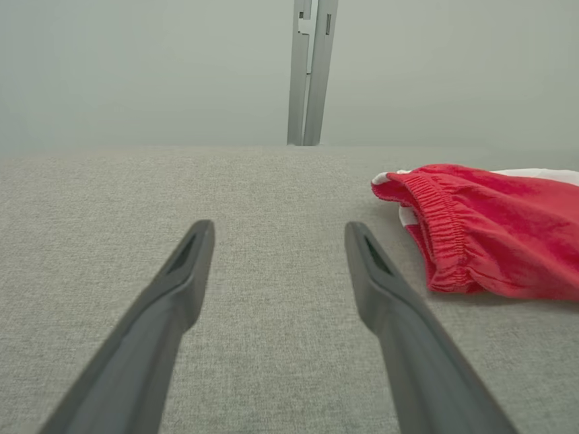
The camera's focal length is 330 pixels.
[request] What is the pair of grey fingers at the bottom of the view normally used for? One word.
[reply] Gripping
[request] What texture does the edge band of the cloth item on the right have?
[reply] It's ribbed and gathered, like elastic.
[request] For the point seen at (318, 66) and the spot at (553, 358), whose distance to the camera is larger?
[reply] point seen at (318, 66)
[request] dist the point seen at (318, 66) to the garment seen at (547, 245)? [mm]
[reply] 562
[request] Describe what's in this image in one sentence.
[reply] A robot gripper's two grey fingers are over a grey fabric-like surface, with a red piece of clothing with some white on the right and a metal upright against a pale wall behind.
